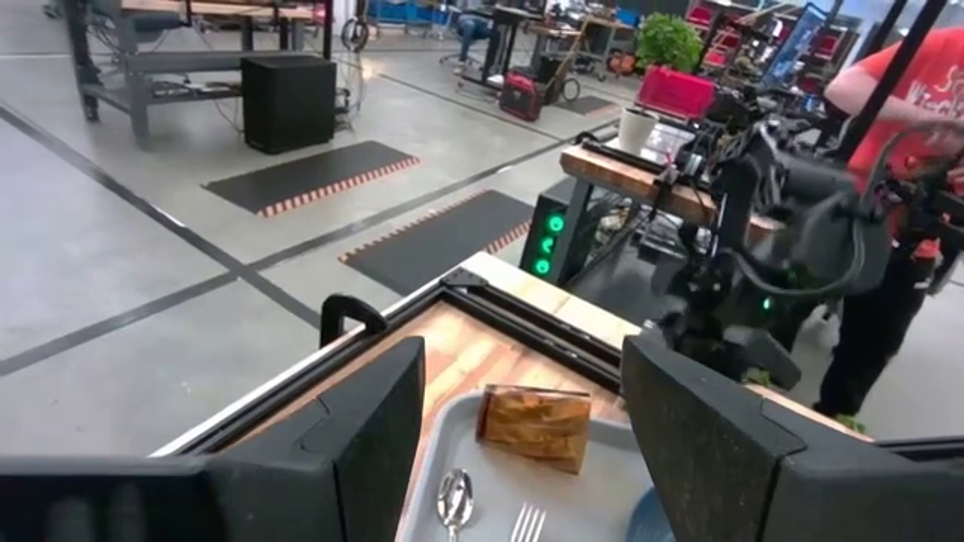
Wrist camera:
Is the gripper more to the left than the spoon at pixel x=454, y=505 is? no
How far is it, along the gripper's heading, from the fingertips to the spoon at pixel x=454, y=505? In the pointing direction, the distance still to close between the jaws and the spoon at pixel x=454, y=505 is 28 cm.
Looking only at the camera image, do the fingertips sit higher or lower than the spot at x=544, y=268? In the camera image, the fingertips appear lower than the spot at x=544, y=268.
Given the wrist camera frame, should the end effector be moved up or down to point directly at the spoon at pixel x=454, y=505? Pointing the TCP at the spoon at pixel x=454, y=505 means moving it in the image down.
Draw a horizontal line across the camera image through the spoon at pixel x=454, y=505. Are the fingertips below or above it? In the camera image, the fingertips are above the spoon at pixel x=454, y=505.
